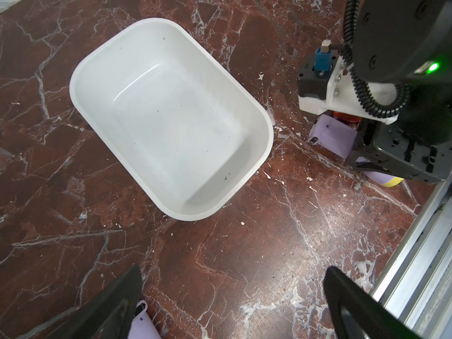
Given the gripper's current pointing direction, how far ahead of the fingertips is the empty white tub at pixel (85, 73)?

0.207 m.

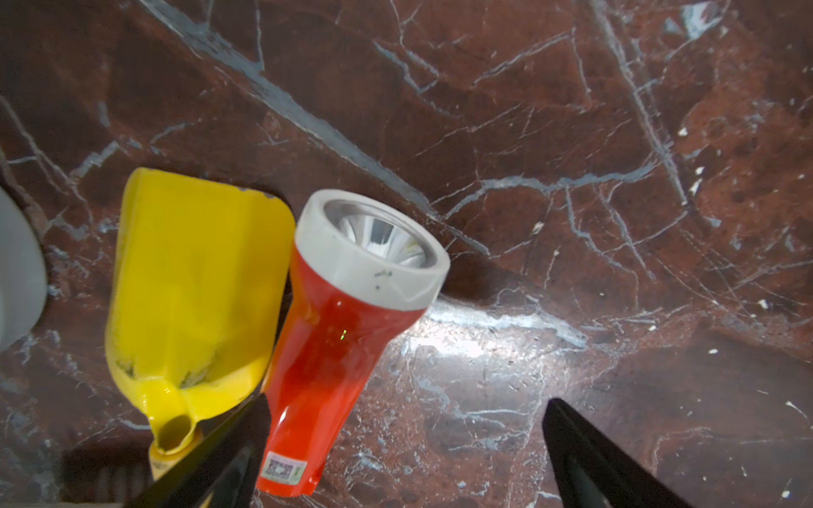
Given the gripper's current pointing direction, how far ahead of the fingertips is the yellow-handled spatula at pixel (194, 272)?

0.028 m.

